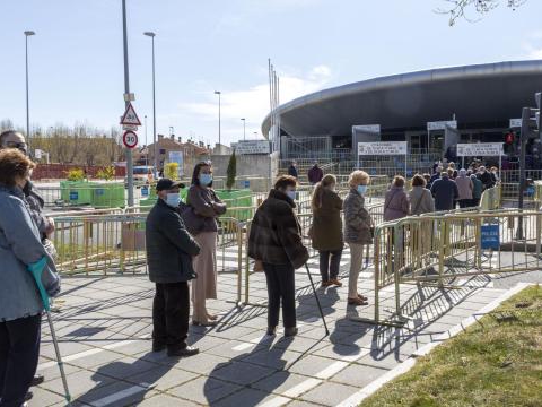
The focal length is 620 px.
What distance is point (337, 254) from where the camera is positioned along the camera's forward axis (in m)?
9.07

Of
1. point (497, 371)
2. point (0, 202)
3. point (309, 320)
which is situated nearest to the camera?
point (0, 202)

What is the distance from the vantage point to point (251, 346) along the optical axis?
6.16 meters

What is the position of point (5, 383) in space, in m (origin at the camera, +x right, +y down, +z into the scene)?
(-1.84, 1.24, 4.33)

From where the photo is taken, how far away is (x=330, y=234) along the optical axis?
872 centimetres

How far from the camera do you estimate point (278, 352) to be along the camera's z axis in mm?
5957

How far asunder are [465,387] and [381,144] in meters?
29.0

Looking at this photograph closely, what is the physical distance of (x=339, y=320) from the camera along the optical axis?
718 centimetres

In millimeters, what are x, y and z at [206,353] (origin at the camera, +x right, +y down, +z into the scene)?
(-621, 1433, 5958)

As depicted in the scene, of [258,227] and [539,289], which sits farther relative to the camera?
[539,289]

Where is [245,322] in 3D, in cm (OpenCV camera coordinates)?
(-29, 136, 711)

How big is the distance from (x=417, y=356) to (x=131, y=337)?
2.96 meters

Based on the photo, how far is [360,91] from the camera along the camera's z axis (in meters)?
44.7

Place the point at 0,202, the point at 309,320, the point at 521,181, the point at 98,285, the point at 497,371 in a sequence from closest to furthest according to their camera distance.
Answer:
the point at 0,202 < the point at 497,371 < the point at 309,320 < the point at 98,285 < the point at 521,181

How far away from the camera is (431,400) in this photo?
4.37 metres

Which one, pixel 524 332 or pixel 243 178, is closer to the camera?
pixel 524 332

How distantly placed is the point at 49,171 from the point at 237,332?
67.8m

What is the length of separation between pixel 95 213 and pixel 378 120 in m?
40.2

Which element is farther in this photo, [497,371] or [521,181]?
[521,181]

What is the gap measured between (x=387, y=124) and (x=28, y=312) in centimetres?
4721

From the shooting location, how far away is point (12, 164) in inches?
171

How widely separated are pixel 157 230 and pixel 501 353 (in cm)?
327

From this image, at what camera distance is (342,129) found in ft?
175
